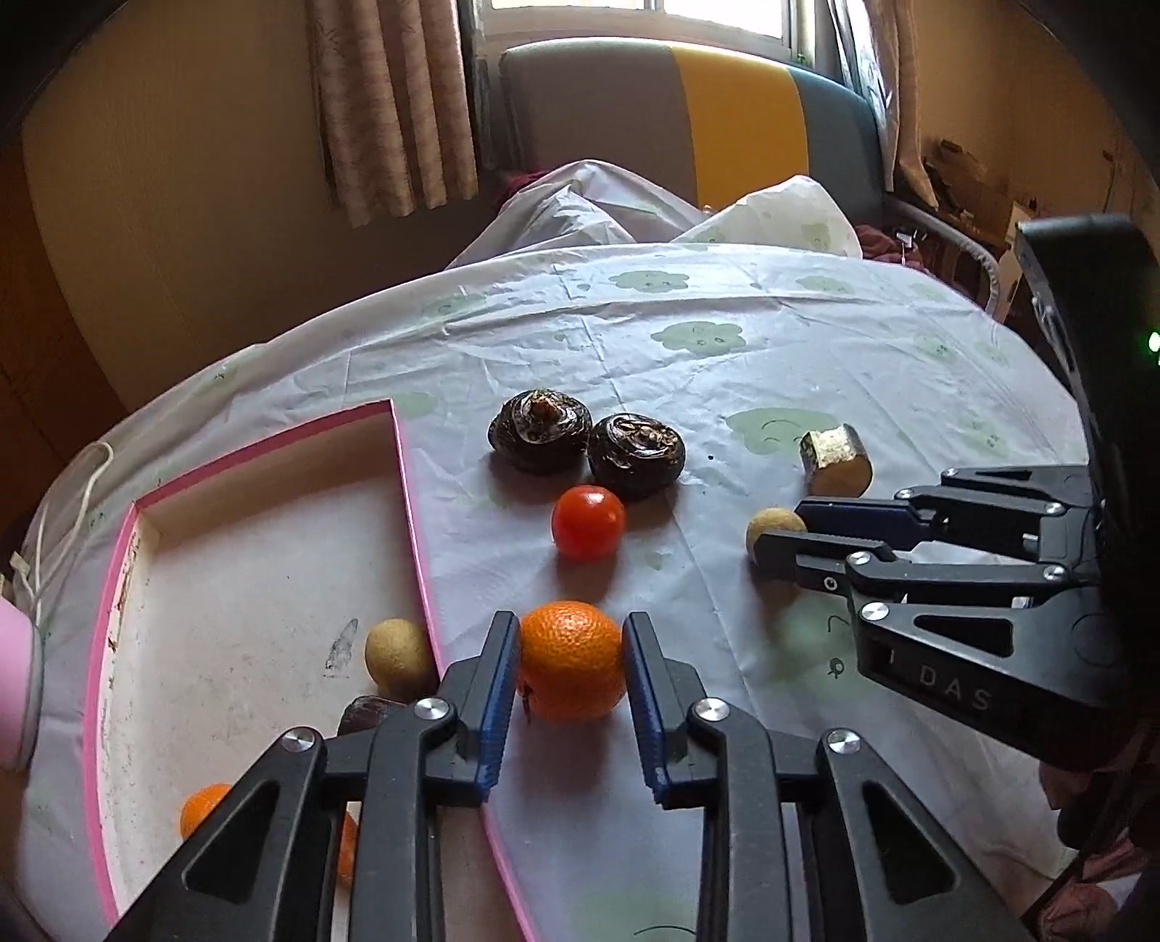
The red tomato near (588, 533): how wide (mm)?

29

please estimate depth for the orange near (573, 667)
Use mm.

113

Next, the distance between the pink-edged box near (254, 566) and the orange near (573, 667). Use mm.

168

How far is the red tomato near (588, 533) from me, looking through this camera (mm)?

166

